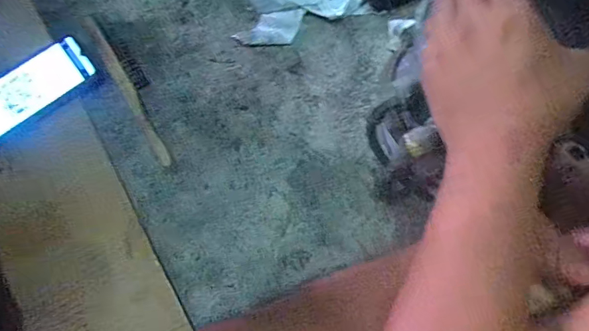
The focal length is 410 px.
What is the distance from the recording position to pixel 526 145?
0.26 m

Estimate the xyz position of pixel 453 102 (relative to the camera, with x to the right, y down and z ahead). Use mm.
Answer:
(110, -44, 293)

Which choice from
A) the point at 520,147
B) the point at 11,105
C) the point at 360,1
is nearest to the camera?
the point at 520,147

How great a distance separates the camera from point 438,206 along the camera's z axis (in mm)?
278

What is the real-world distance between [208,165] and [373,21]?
28.9 centimetres

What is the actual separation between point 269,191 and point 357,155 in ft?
0.37

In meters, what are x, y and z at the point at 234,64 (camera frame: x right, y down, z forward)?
(-0.077, -0.129, 0.531)

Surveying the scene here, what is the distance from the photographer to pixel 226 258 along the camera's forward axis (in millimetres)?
459

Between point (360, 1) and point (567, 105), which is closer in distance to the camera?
point (567, 105)

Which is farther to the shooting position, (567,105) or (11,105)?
(11,105)

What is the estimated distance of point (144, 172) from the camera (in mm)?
485

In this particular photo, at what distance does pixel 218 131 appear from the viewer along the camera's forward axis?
0.50 metres

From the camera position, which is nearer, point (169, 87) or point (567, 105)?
point (567, 105)

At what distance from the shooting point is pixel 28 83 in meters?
0.49

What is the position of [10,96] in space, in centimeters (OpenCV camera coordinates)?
(-33.8, -8.2, 48.3)

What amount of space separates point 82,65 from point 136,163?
141mm

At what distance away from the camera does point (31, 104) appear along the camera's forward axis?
484 millimetres

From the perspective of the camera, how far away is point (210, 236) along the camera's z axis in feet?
1.53

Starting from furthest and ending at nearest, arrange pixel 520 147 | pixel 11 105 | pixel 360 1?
pixel 360 1 > pixel 11 105 > pixel 520 147

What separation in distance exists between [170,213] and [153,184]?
0.04 metres

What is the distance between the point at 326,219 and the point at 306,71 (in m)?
0.19

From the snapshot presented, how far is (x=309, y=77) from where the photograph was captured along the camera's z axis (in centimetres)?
53.2

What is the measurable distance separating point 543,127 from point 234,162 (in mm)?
324
